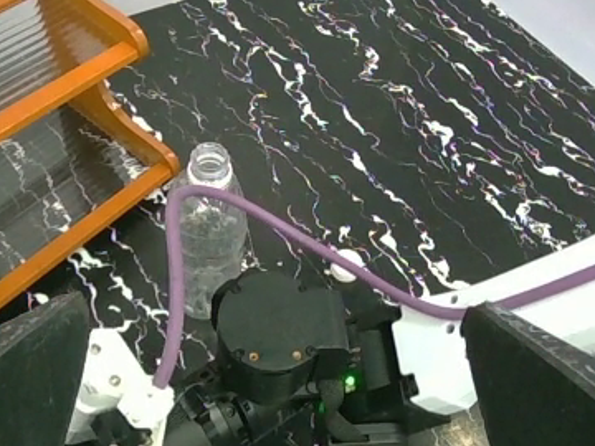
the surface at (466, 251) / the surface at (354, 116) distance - 8.6 in
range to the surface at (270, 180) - 28.1 in
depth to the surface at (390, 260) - 26.6 in
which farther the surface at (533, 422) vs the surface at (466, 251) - The surface at (466, 251)
